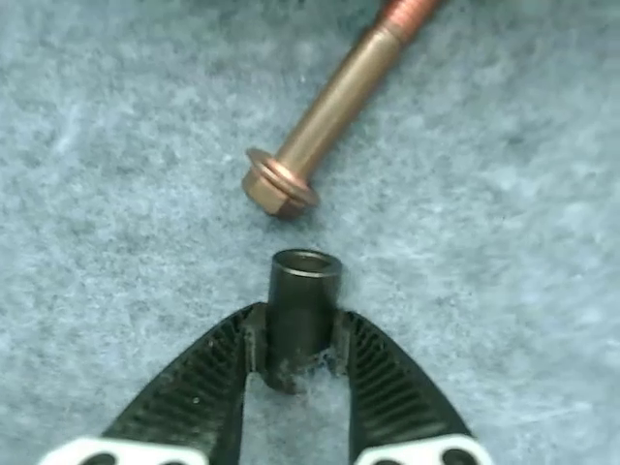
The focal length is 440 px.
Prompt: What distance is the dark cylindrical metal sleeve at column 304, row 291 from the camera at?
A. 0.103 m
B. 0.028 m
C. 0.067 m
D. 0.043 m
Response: A

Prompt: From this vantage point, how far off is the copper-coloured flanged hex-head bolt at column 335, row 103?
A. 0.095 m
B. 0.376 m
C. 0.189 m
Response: A

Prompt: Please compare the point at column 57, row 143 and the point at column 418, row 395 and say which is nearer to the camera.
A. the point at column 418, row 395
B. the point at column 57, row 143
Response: A

